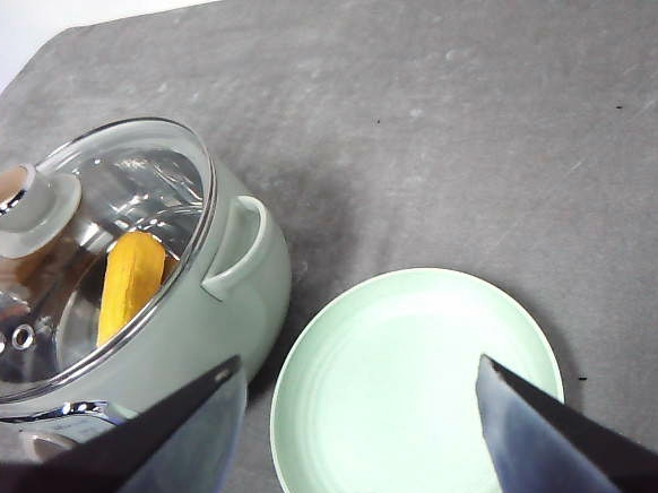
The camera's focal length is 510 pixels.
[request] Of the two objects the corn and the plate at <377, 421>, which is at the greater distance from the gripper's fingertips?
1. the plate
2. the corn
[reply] 2.
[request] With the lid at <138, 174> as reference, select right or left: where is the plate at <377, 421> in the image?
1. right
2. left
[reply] 1.
